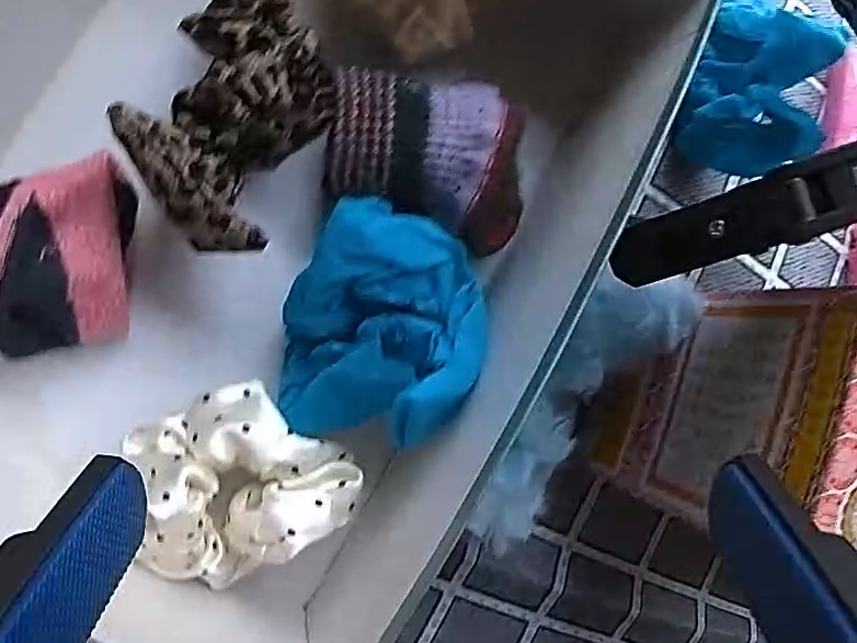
the blue cloth at (385, 316) width estimate: 2.7 inches
the blue cloth at (385, 316) to the leopard-print cloth at (263, 98) dist: 3.2 inches
